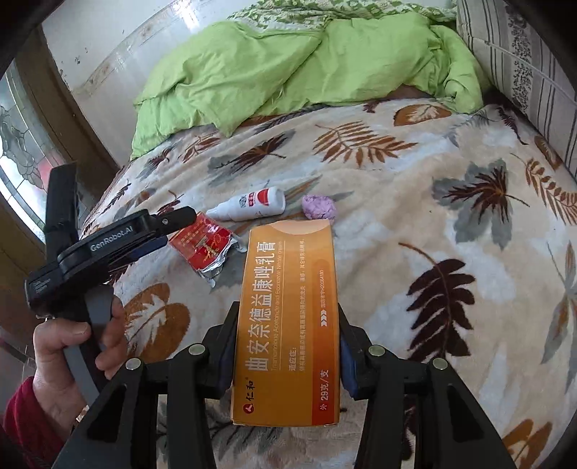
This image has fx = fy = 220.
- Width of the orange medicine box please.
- 44mm
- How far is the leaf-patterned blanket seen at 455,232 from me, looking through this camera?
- 159mm
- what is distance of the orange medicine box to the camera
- 79mm
